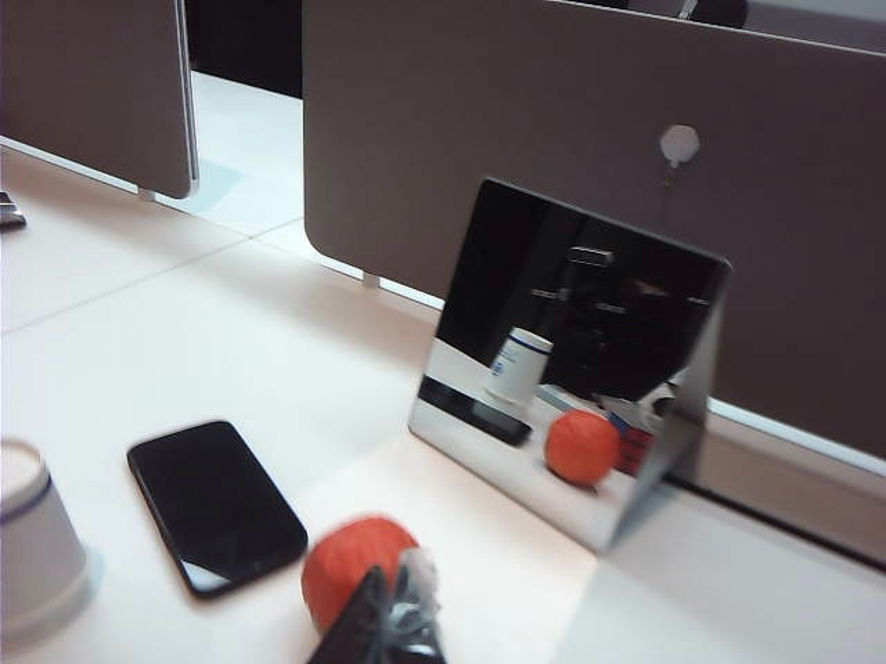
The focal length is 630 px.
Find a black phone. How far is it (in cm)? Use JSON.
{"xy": [229, 529], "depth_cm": 43.0}
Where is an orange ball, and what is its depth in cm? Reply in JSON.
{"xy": [583, 441], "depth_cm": 45.9}
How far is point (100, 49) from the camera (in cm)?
81.9
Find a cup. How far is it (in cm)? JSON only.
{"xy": [521, 360], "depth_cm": 48.8}
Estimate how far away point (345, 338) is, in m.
0.674
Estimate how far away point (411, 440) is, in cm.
54.6
